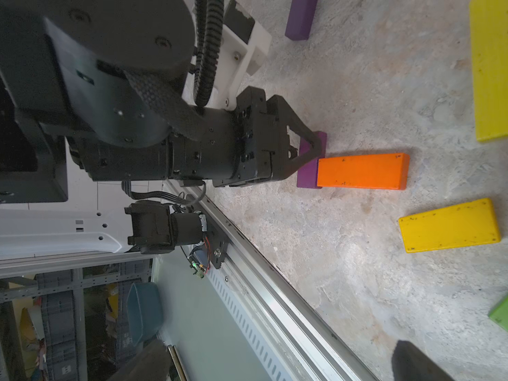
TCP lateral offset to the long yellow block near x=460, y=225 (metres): right 0.130
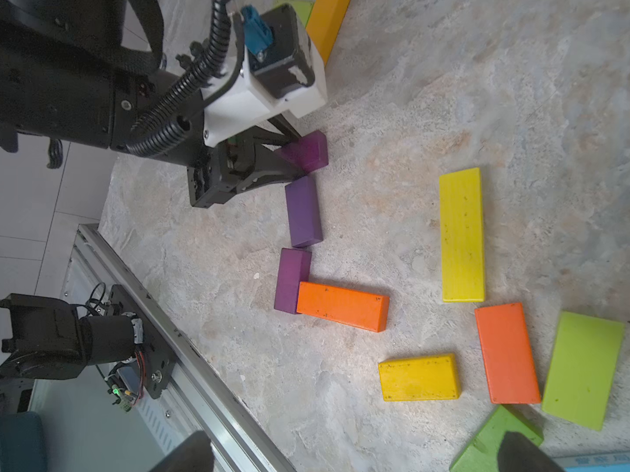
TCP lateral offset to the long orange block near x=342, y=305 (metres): left 0.013
